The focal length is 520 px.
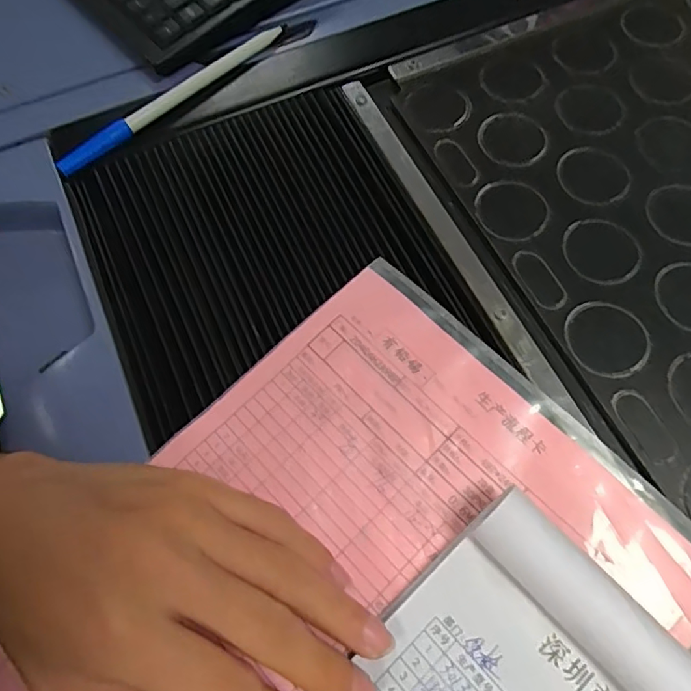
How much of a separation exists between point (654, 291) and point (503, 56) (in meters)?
0.191

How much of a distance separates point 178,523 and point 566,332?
201mm

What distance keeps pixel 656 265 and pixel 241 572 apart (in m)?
0.257

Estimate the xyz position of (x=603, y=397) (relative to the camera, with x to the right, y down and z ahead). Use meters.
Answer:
(0.124, 0.025, 0.252)

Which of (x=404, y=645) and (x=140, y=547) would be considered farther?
(x=404, y=645)

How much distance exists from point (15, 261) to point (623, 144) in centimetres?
38.4

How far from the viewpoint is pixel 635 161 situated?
0.310 metres

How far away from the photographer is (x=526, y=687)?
0.636 ft

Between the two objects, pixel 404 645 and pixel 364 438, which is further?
pixel 364 438

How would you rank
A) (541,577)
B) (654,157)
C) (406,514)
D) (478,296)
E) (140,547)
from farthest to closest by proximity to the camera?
(654,157) → (478,296) → (406,514) → (541,577) → (140,547)

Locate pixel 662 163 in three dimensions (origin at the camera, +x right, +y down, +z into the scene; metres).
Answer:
(0.188, -0.108, 0.309)

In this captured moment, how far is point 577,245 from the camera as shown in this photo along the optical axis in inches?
11.28

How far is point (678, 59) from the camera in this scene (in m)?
0.341

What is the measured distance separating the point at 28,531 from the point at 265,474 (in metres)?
0.092

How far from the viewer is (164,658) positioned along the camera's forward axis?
0.158 metres

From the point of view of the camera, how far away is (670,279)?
0.910ft

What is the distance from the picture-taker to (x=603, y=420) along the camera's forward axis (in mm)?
249

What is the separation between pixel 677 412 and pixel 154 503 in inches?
9.31

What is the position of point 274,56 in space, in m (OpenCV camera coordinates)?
(-0.047, -0.193, 0.348)

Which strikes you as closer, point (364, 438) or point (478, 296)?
point (364, 438)

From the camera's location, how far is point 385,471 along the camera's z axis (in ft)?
0.771

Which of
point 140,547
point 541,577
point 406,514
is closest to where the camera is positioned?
point 140,547

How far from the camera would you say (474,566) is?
20.8cm
